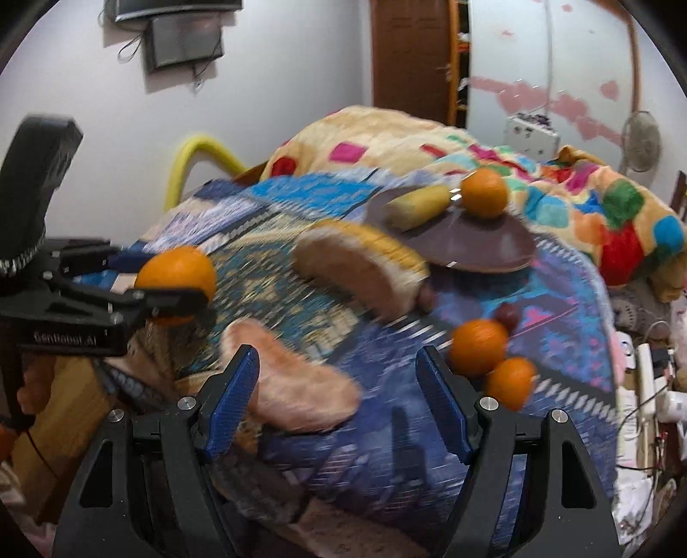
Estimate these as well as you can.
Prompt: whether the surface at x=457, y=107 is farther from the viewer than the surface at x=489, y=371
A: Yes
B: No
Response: A

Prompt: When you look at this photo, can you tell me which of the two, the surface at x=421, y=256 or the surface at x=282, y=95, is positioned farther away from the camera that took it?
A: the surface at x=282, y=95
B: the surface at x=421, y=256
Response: A

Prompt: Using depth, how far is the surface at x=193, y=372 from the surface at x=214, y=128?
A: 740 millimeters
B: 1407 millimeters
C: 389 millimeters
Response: B

